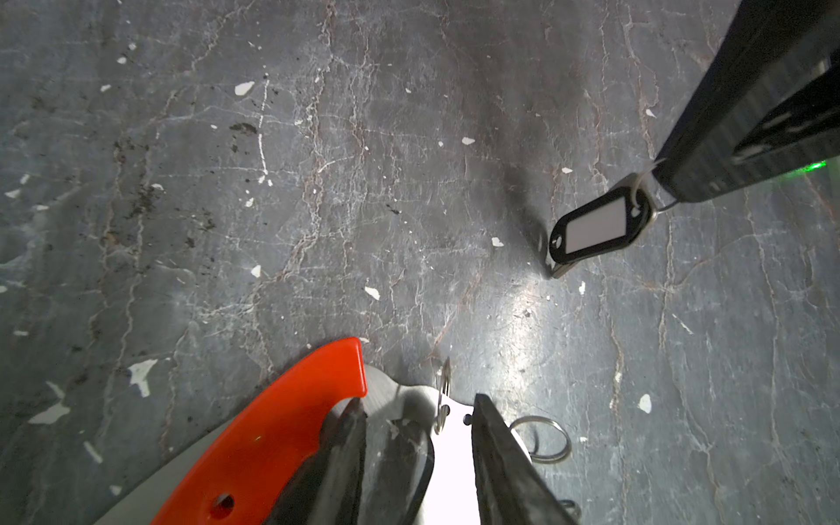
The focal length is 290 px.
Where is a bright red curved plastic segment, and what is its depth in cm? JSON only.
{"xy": [229, 491], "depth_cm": 9.0}
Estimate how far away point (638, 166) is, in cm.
17.0
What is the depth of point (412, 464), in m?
0.11
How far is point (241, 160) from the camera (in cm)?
12.3
